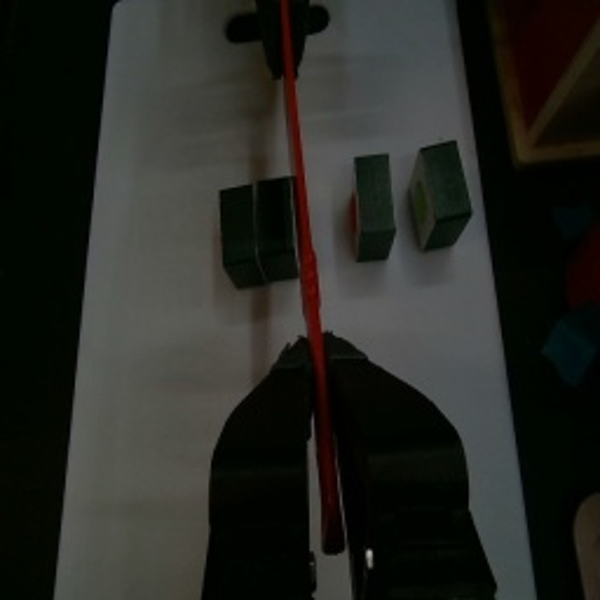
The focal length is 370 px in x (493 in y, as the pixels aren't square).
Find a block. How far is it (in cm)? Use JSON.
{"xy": [439, 195], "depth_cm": 20.2}
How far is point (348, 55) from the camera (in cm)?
26.9
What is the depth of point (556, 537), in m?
0.197
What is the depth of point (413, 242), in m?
0.236
